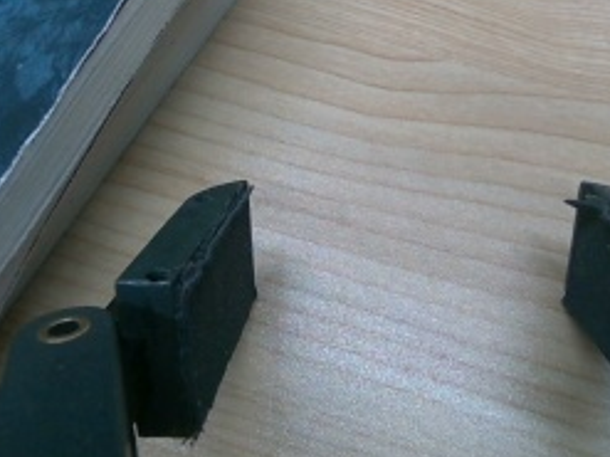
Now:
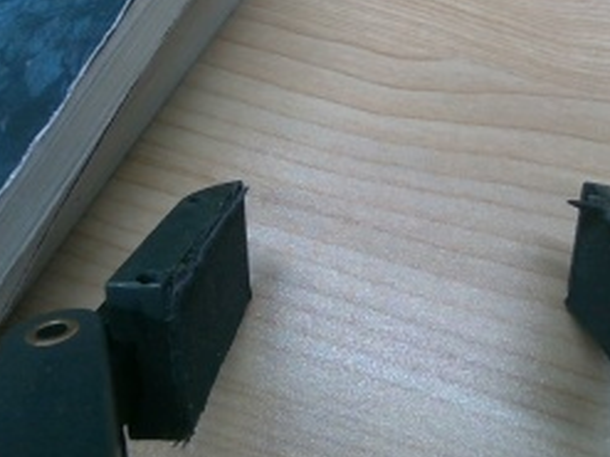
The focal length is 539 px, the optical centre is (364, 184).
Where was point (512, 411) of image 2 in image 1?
[504, 411]
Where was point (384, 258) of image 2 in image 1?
[376, 259]
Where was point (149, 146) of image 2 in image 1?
[142, 149]
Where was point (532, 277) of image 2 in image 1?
[524, 278]
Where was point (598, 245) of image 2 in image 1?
on the gripper
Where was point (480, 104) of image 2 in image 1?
[473, 105]
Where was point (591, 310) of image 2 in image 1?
[582, 309]
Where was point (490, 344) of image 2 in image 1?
[482, 345]
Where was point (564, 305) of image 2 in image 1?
[560, 304]
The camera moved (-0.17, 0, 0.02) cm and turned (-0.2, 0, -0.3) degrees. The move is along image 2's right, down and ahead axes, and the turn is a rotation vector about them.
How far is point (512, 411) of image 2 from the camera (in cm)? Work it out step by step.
In image 1: (504, 411)
Lens distortion: small
Corrected for the turn = (504, 411) rotated by (0.2, 0, 0.3) degrees = (503, 410)
Shift in x = 503 - 512 = -9 px, too small to triangulate
Depth ≈ 9.4 cm
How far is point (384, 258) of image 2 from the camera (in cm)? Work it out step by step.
In image 1: (376, 259)
Lens distortion: small
Corrected for the turn = (376, 259) rotated by (0.2, 0, 0.3) degrees = (376, 257)
Shift in x = 376 - 384 = -8 px, too small to triangulate
Depth ≈ 10.9 cm
